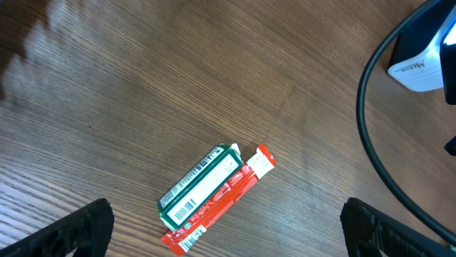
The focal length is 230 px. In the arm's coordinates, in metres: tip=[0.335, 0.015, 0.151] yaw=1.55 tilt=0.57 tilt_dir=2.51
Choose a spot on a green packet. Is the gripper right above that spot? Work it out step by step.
Green packet: pixel (182, 200)
Going straight down, the gripper lands at: (174, 160)
Error right in the picture ≈ 0.003 m
Error up in the picture ≈ -0.035 m
Picture right, in the arm's axes = (cos(yaw), sin(yaw)) = (cos(1.55), sin(1.55)) = (0.021, 1.000)
Picture up, in the arm's axes = (-sin(yaw), cos(yaw)) = (-1.000, 0.021)
Move = error right × picture right + error up × picture up = 0.003 × (0.021, 1.000) + (-0.035) × (-1.000, 0.021) = (0.035, 0.002) m
New position = tip + move = (0.335, 0.015) + (0.035, 0.002) = (0.370, 0.017) m
Length of the move = √(0.035² + 0.002²) = 0.035 m
Lined up (within 0.02 m)? 0.035 ≥ 0.02, so no
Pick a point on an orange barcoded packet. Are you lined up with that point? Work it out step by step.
Orange barcoded packet: pixel (179, 240)
Going straight down, the gripper lands at: (174, 160)
Error right in the picture ≈ 0.005 m
Error up in the picture ≈ -0.085 m
Picture right, in the arm's axes = (cos(yaw), sin(yaw)) = (cos(1.55), sin(1.55)) = (0.021, 1.000)
Picture up, in the arm's axes = (-sin(yaw), cos(yaw)) = (-1.000, 0.021)
Move = error right × picture right + error up × picture up = 0.005 × (0.021, 1.000) + (-0.085) × (-1.000, 0.021) = (0.085, 0.003) m
New position = tip + move = (0.335, 0.015) + (0.085, 0.003) = (0.420, 0.018) m
Length of the move = √(0.085² + 0.003²) = 0.085 m
Lined up (within 0.02 m)? 0.085 ≥ 0.02, so no
